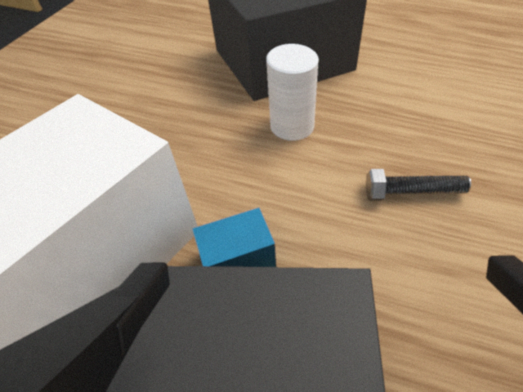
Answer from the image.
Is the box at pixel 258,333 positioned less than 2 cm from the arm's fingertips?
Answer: nope
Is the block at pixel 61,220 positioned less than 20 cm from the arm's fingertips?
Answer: yep
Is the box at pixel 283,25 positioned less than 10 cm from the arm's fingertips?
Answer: nope
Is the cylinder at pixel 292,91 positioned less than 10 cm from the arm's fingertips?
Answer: nope
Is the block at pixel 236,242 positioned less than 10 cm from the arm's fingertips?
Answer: yep
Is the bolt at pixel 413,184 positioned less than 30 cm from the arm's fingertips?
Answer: yep
